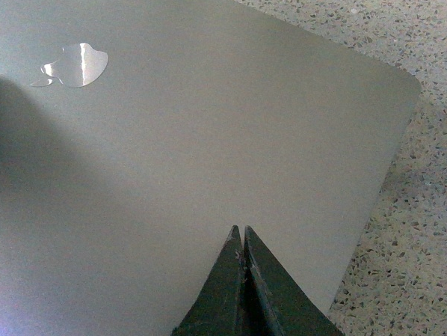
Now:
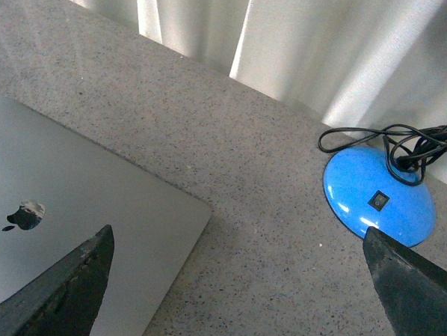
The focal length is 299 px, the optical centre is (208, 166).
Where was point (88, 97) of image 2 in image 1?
out of view
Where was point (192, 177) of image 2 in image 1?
[362, 30]
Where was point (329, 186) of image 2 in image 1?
out of view
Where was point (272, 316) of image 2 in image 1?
out of view
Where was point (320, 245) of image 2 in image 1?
out of view
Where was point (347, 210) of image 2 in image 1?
out of view
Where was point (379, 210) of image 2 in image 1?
out of view
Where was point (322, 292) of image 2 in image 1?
out of view
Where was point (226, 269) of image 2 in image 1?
[446, 195]
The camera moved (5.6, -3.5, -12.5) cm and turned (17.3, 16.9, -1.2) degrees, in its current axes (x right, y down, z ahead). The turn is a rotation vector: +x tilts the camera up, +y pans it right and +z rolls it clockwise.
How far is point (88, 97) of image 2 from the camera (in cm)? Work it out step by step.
Match in image 1: out of view, so can't triangulate
Depth ~ 39.8 cm
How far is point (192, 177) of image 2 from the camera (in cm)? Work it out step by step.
Match in image 1: (362, 30)
Lens distortion: small
Without the rotation = (362, 30) rotated by (-17.3, -16.9, 1.2) degrees = (256, 138)
Disparity in x = 256 - 192 = 64 px
Pixels from centre = 256 - 208 = 48 px
Depth = (focal length * move right - pixels from centre * move ahead) / disparity = (299 * 5.6 - 48 * (-12.5)) / 64 = (1674.4 - (-600)) / 64 = 2274.4 / 64 = 35.5 cm
